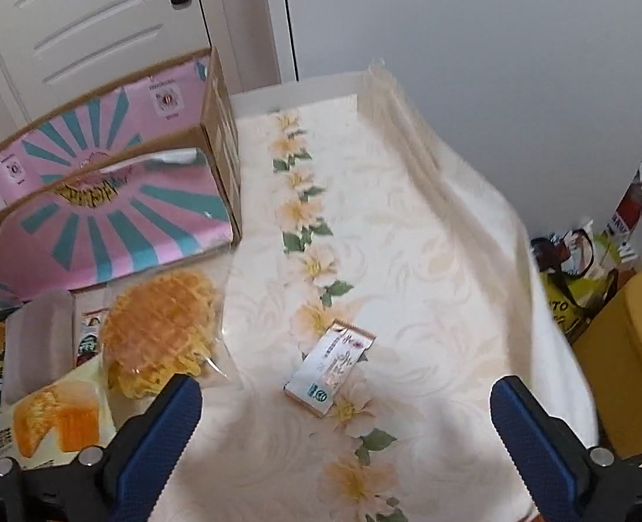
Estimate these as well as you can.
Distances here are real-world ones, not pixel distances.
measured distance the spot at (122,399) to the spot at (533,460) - 21.1 centimetres
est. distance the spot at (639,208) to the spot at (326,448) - 130.5 centimetres
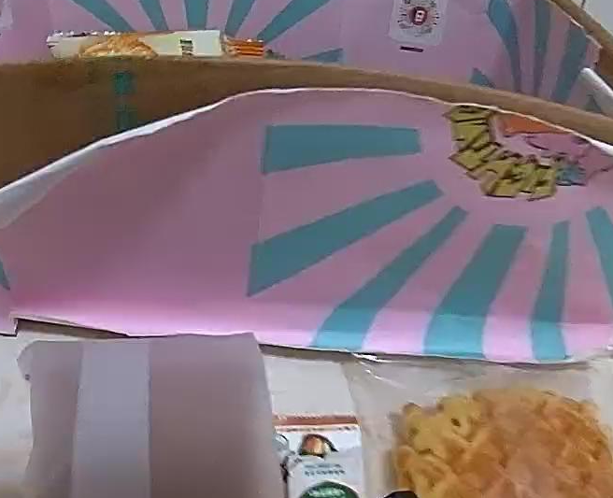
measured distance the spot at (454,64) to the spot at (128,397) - 25.2 centimetres
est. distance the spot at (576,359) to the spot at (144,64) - 17.9 centimetres
